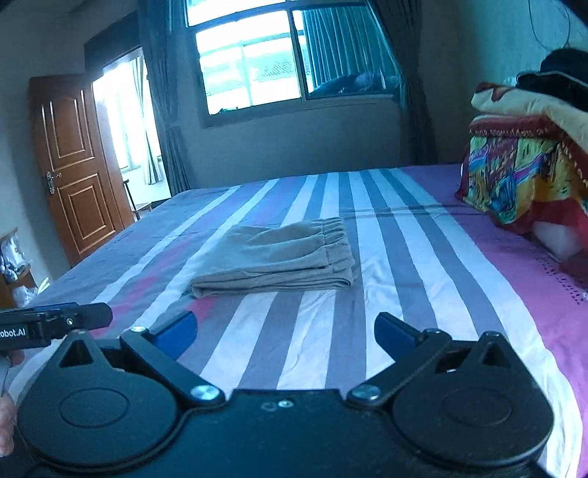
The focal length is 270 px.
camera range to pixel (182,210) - 1.086 meters
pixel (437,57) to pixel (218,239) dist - 1.914 meters
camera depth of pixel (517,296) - 0.334 meters
